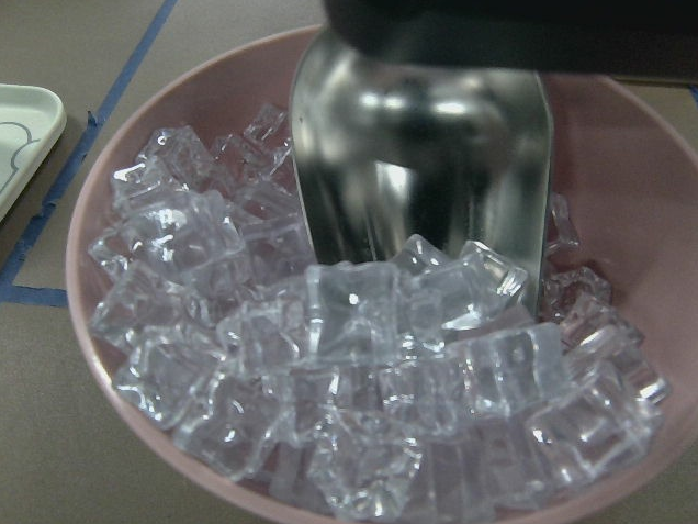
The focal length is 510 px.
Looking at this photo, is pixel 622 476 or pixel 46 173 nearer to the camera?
pixel 622 476

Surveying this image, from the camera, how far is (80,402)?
0.22 metres

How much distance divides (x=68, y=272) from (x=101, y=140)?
0.20m

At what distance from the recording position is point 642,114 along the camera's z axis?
0.19 metres

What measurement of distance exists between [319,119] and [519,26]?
11.5 centimetres

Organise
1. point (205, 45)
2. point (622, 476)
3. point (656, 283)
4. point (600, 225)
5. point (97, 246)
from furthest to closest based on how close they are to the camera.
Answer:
point (205, 45), point (600, 225), point (656, 283), point (97, 246), point (622, 476)

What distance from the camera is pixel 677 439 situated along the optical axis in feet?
0.40

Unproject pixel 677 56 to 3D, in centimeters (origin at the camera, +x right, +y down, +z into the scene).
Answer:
(5.6, -3.5, 8.7)

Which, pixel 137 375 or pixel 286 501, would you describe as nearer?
pixel 286 501

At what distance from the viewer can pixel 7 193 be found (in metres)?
0.28

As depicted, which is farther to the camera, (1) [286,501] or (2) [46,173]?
(2) [46,173]

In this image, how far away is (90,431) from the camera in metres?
0.21

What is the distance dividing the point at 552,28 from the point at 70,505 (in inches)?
8.88

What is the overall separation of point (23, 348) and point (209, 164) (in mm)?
127

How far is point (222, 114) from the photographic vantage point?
21.6 cm

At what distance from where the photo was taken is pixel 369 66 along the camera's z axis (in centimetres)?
19.3

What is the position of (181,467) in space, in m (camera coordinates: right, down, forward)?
(-0.039, 0.048, 0.119)

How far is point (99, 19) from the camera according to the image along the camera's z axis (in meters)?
0.40

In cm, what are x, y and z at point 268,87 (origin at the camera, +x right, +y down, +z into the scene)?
(-3.5, -7.6, 22.3)

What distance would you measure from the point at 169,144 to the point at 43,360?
4.75 inches

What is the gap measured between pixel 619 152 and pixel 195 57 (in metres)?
0.30

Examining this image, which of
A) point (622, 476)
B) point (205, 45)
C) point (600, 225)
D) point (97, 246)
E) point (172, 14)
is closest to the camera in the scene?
point (622, 476)

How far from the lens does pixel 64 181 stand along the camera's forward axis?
0.978 feet
